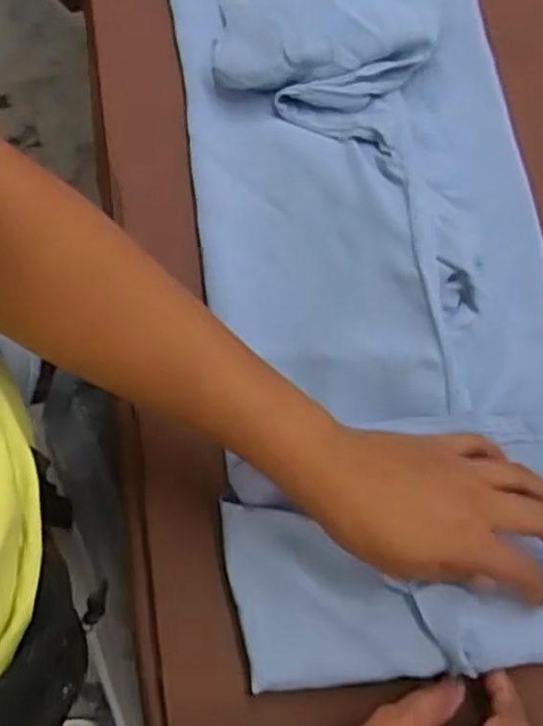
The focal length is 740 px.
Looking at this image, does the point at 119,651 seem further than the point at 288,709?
Yes

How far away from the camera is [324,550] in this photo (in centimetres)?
42.9

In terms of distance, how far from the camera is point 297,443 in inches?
14.29

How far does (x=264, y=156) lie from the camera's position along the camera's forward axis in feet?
1.554

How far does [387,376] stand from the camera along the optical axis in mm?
444

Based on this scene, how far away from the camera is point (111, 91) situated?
581 mm

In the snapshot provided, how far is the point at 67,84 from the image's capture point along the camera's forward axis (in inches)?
58.78

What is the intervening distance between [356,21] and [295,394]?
240mm

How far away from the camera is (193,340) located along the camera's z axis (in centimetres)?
34.5

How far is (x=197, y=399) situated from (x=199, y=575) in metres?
0.144

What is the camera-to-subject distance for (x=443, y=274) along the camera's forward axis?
1.463 feet

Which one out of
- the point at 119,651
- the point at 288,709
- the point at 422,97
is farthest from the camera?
the point at 119,651

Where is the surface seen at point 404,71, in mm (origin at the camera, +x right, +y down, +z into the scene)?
(83, -186, 475)

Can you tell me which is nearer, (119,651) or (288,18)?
(288,18)

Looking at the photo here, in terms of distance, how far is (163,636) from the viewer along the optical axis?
449mm

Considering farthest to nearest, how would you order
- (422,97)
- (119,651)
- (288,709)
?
(119,651)
(422,97)
(288,709)

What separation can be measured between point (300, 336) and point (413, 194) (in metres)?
0.107

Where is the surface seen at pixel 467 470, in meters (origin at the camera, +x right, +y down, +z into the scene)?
(0.099, 0.054, 0.409)

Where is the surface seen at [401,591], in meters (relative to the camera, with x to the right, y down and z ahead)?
(0.067, 0.121, 0.422)

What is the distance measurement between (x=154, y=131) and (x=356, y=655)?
407 mm

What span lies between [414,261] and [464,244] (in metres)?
0.035

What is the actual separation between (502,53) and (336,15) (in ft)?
0.580

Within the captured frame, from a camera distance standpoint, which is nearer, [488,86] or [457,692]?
[457,692]
